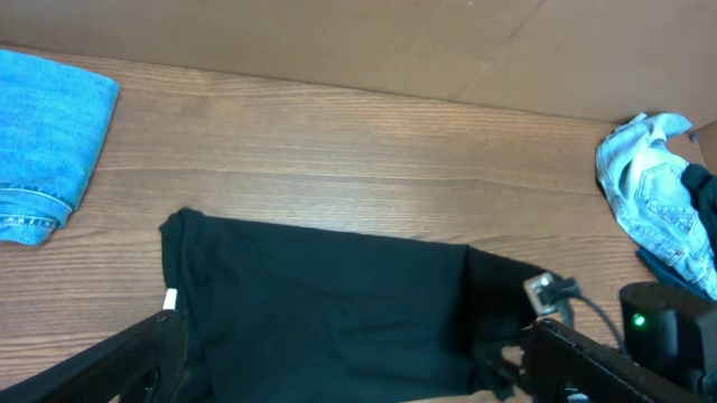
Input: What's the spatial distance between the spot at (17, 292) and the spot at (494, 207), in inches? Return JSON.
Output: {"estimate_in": 26.7}
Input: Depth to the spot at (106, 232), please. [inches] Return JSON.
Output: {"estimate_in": 18.0}
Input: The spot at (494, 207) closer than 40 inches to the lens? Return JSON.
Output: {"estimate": true}
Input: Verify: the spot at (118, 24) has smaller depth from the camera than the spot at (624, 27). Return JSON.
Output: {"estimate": true}
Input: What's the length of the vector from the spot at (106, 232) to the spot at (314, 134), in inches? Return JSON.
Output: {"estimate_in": 12.3}
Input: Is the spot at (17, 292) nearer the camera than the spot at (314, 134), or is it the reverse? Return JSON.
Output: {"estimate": "spot at (17, 292)"}
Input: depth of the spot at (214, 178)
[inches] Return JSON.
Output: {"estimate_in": 20.3}
